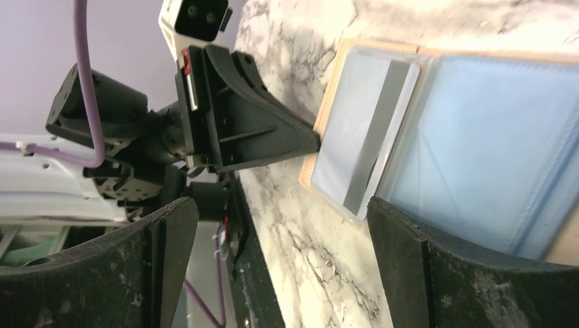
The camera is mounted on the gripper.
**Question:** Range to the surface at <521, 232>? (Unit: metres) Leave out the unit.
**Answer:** 0.101

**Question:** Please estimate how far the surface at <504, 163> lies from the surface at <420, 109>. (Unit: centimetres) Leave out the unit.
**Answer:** 4.8

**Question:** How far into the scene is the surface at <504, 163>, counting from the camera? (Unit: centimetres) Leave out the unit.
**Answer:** 10.8

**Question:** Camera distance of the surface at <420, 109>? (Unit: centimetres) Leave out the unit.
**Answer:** 14.5

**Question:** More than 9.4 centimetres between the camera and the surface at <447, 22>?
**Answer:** Yes

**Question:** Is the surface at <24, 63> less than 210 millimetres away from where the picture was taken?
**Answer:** No

